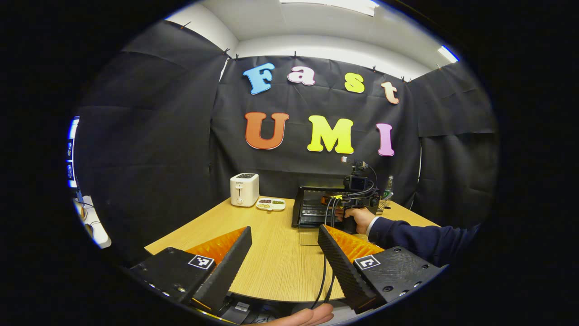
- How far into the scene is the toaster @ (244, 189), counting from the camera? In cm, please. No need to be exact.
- Roughly 67 cm from the viewpoint.
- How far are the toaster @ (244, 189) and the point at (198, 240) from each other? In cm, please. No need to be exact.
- Roughly 36 cm.
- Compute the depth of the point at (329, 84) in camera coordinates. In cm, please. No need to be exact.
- Depth: 98 cm.
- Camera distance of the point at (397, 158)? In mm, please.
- Maybe 933 mm.
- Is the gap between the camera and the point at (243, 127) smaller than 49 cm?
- no
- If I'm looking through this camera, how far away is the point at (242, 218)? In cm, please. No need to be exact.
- About 57 cm from the camera.
